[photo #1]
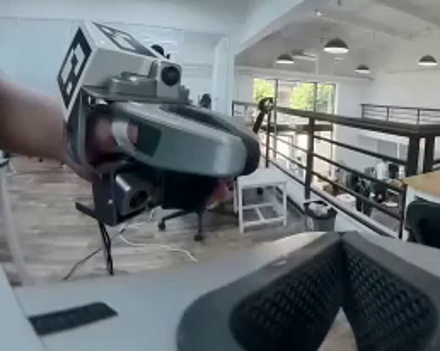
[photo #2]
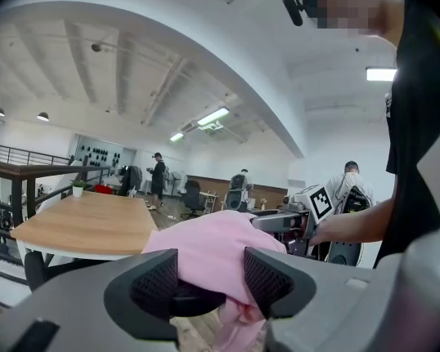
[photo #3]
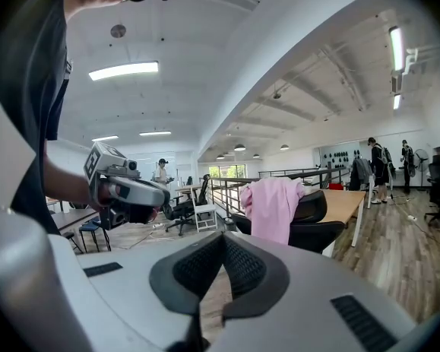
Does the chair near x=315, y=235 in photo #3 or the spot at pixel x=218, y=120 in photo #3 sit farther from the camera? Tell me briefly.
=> The spot at pixel x=218, y=120 in photo #3 is deeper.
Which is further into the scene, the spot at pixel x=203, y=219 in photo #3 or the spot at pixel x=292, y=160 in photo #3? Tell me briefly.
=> The spot at pixel x=292, y=160 in photo #3 is further.
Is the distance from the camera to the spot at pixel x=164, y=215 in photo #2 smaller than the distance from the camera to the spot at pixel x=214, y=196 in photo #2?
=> yes
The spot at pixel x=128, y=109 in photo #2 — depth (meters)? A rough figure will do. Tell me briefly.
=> Roughly 4.2 m from the viewpoint.
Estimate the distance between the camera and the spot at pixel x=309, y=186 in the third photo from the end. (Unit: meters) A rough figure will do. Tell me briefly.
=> 2.6 m or so.
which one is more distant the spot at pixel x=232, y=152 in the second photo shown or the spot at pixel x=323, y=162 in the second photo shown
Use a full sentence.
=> The spot at pixel x=232, y=152 in the second photo shown is the more distant one.
